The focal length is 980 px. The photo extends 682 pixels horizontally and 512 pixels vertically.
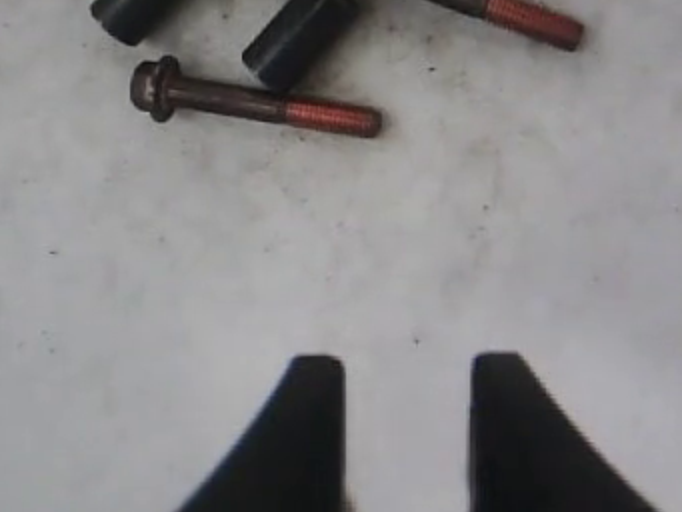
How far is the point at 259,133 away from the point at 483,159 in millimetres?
69

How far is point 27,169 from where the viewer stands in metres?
0.322

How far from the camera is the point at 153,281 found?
1.035 ft

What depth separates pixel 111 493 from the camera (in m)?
0.332

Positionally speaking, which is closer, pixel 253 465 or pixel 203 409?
pixel 253 465

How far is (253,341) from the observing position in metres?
0.309

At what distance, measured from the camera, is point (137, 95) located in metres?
0.290

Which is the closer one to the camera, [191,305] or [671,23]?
[671,23]

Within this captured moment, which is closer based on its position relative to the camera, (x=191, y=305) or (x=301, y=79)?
(x=301, y=79)

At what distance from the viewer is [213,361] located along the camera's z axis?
31.4 centimetres

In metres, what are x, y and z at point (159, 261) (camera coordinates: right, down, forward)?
(-0.057, 0.001, 0.314)

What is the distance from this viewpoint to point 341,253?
29.6 centimetres

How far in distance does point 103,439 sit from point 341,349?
86 mm

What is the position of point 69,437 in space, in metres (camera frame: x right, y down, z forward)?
(-0.087, 0.058, 0.333)

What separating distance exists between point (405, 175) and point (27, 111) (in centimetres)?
12.5

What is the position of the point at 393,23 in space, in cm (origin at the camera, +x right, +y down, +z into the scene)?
(1.5, -6.8, 28.0)

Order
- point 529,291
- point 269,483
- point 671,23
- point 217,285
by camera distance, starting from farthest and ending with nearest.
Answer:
point 217,285, point 529,291, point 671,23, point 269,483

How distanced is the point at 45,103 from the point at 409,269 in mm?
128

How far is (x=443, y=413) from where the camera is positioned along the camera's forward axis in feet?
0.969

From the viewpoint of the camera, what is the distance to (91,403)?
329 millimetres

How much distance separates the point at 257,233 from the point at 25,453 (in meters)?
0.110

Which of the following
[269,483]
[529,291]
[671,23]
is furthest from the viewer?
[529,291]

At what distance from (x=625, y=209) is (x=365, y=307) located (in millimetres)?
82
